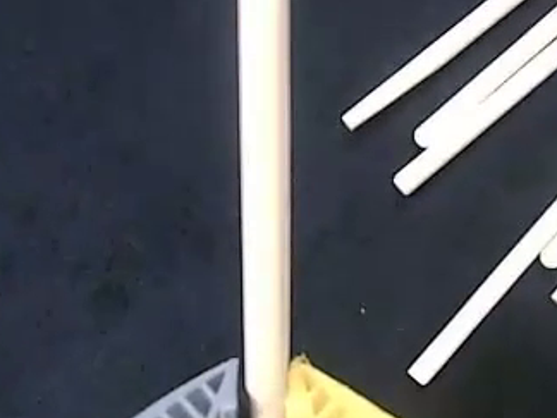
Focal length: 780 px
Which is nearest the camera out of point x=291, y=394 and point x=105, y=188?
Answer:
point x=291, y=394
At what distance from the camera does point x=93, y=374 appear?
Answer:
201 mm
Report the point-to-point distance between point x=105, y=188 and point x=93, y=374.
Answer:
48 mm
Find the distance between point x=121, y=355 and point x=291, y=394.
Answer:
83 mm
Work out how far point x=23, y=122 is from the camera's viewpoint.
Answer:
207 mm
